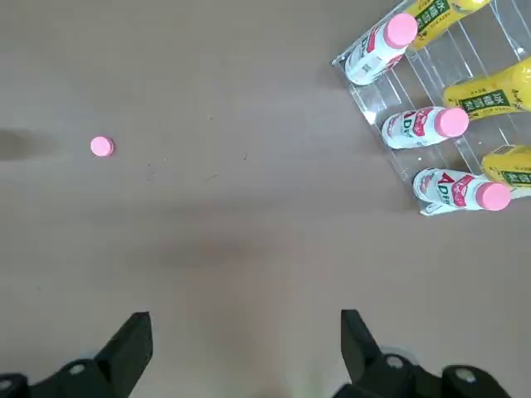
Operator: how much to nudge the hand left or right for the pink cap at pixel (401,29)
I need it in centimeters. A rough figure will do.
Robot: right: 18
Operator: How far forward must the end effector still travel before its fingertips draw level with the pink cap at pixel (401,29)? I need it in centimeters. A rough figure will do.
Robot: 29
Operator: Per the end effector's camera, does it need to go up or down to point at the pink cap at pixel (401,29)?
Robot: up
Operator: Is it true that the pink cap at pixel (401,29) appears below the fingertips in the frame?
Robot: no
